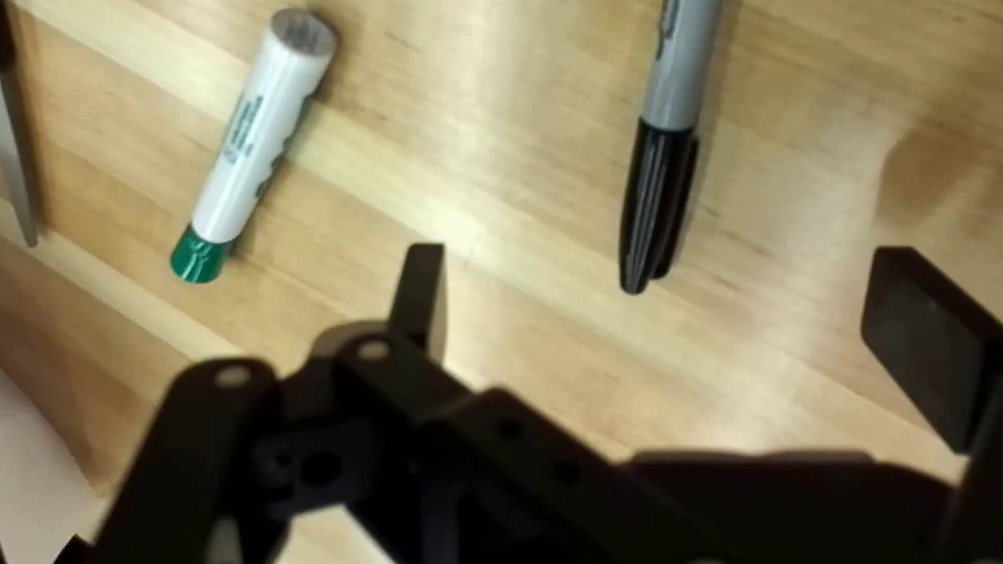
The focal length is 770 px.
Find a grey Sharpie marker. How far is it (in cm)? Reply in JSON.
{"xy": [685, 42], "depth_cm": 15.8}
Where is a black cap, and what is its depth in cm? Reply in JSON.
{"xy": [667, 147], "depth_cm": 17.0}
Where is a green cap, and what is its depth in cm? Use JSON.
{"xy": [196, 257], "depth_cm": 26.3}
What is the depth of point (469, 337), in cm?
24.7
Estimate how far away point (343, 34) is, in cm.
21.0
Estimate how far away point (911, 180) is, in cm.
16.4
